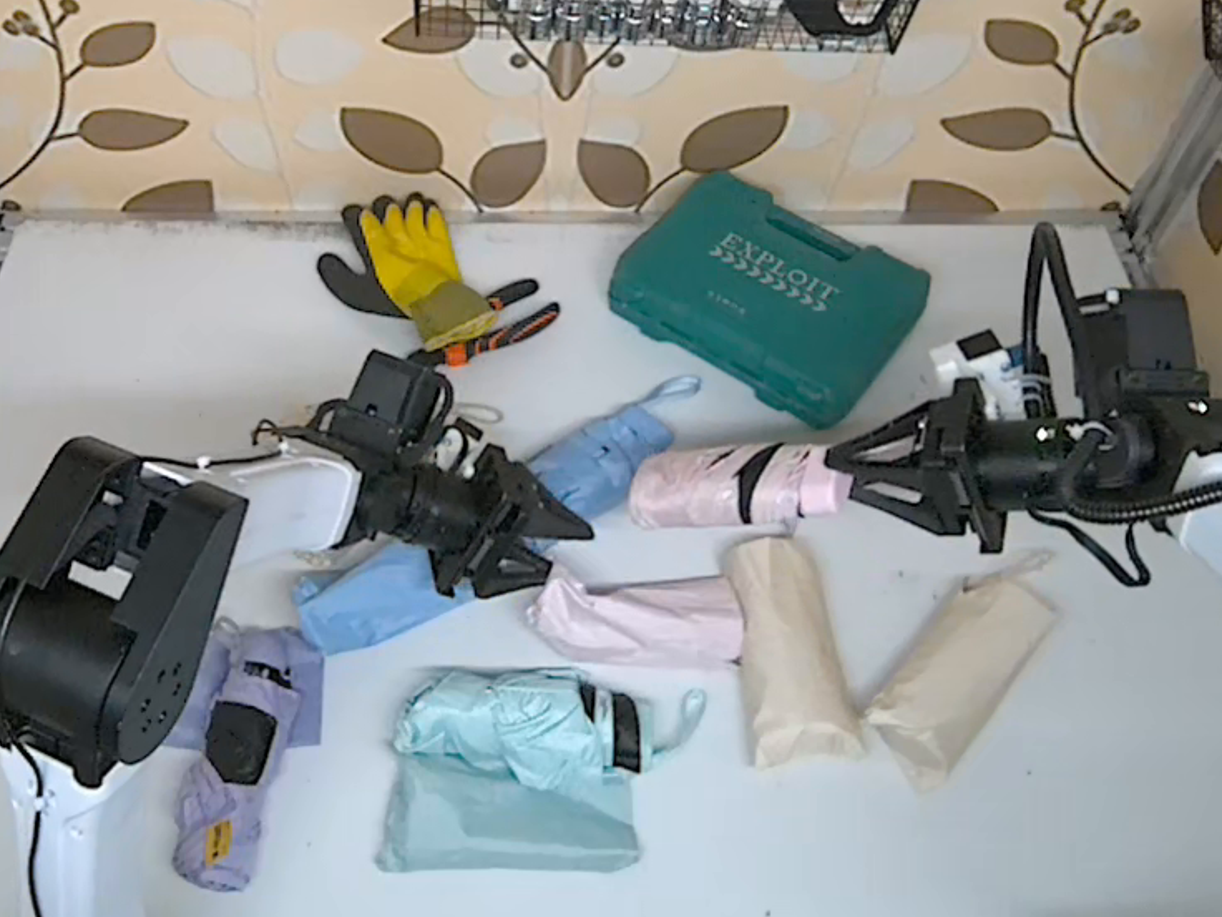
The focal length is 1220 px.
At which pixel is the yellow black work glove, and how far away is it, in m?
(402, 263), 1.159 m
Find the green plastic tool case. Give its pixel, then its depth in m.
(716, 273), 1.125 m
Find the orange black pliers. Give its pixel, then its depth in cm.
(500, 299), 114.7 cm
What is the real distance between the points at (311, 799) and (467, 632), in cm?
16.9
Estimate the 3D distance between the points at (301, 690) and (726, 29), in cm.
58.1
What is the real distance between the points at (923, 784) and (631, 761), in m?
0.21
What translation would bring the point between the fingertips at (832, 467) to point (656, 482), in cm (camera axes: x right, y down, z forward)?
-11.2, 1.6, 5.4
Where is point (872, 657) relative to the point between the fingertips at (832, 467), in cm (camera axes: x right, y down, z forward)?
5.8, 15.4, 9.9
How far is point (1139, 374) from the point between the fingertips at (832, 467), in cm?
20.4
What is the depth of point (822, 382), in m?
1.04
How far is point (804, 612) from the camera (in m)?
0.92
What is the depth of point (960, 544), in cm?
77.9
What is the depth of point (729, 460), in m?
0.87
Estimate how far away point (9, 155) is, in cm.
121.7
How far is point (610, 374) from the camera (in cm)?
111.6
